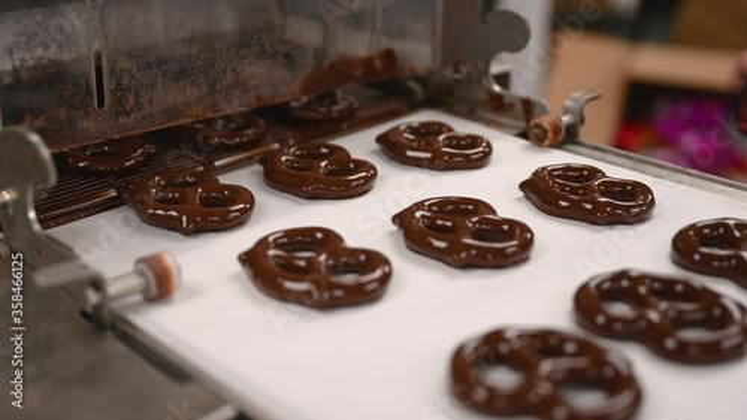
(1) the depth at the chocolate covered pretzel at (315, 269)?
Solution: 635 millimetres
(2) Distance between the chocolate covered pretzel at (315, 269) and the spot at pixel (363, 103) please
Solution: 232 millimetres
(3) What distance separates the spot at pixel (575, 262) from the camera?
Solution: 666 millimetres
